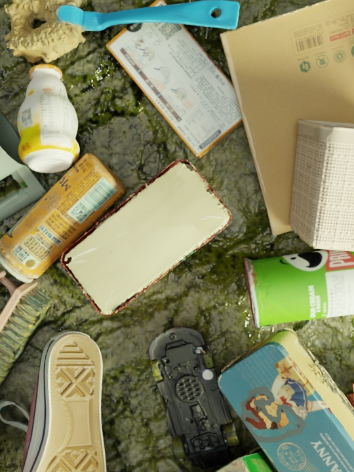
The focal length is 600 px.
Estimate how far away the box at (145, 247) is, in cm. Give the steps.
Endpoints: (79, 287), (210, 185)
Real size ≈ 16.9 cm
Size in the image = √((210 − 79)² + (287 − 185)²) = 166 px
Distance = focal length × real size / size in the image = 600 × 16.9 / 166 = 61.1 cm
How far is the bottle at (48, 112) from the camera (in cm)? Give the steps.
Endpoints: (45, 64), (50, 173)
Real size ≈ 11.4 cm
Size in the image = √((50 − 45)² + (173 − 64)²) = 109 px
Distance = focal length × real size / size in the image = 600 × 11.4 / 109 = 62.8 cm
